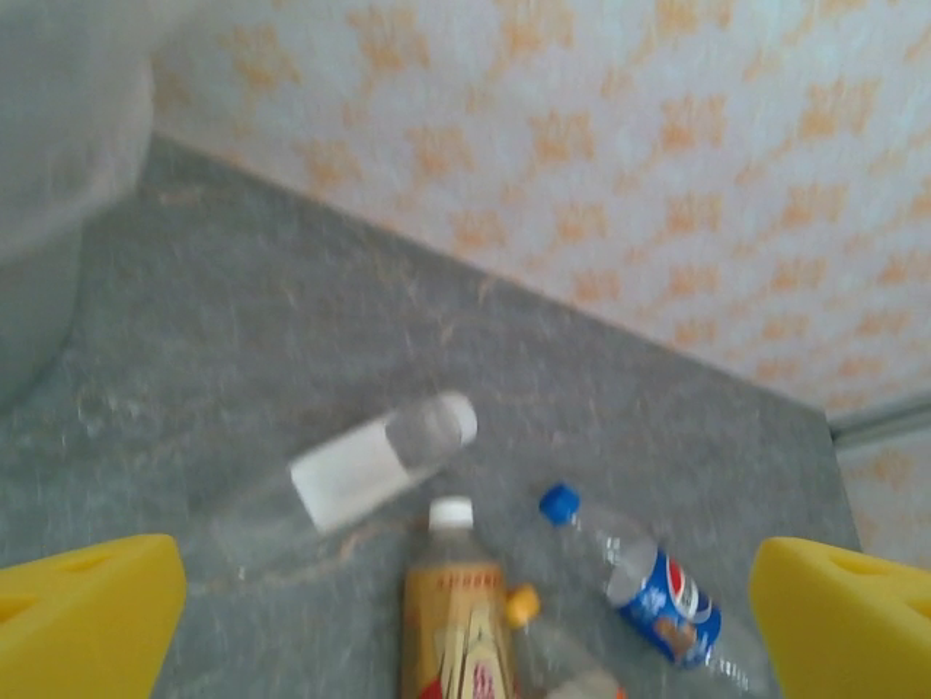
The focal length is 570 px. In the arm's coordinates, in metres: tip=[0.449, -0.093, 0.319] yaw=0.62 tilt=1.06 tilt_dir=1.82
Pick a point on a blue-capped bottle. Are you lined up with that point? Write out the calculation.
Blue-capped bottle: pixel (616, 554)
Spot straight below the gripper: (183, 633)
Error right in the image ≈ 0.294 m
Error up in the image ≈ 0.058 m
Image right, in the arm's axes = (cos(yaw), sin(yaw)) = (cos(0.62), sin(0.62)) = (0.814, 0.581)
Image up, in the arm's axes = (-sin(yaw), cos(yaw)) = (-0.581, 0.814)
Move = error right × image right + error up × image up = 0.294 × (0.814, 0.581) + 0.058 × (-0.581, 0.814) = (0.206, 0.218) m
Goal = tip + move = (0.449, -0.093) + (0.206, 0.218) = (0.655, 0.125) m
Length of the move = √(0.206² + 0.218²) = 0.300 m
Lined up (within 0.02 m)? 0.300 ≥ 0.02, so no
